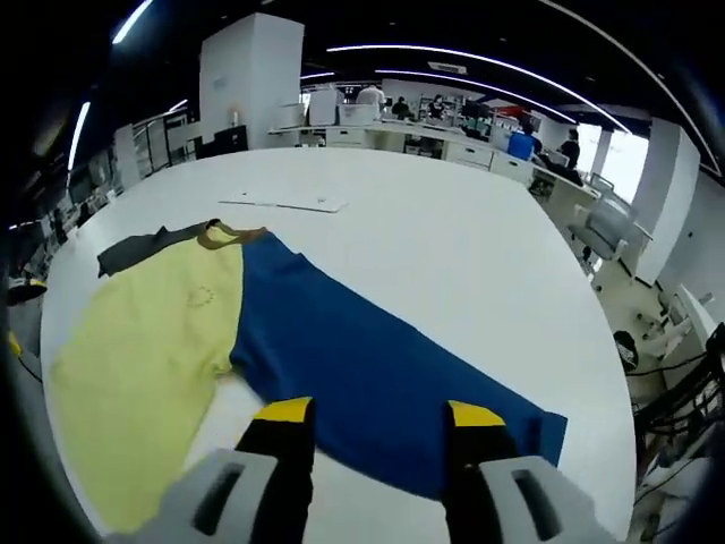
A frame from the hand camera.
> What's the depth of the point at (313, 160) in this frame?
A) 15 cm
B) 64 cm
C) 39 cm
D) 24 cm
B
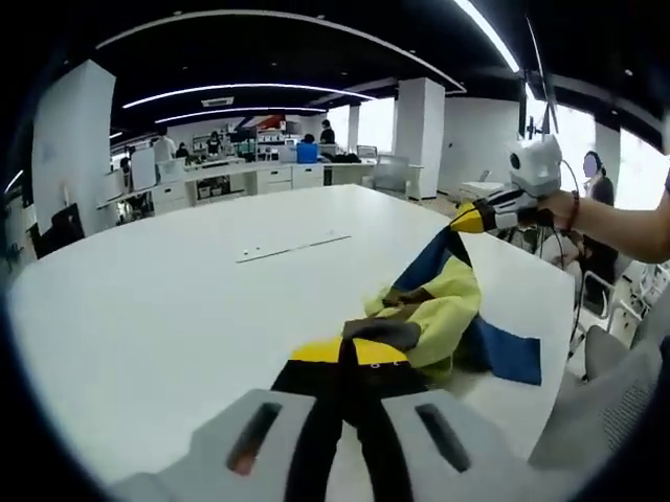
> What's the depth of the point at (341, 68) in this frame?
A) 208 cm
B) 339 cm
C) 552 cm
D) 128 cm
B
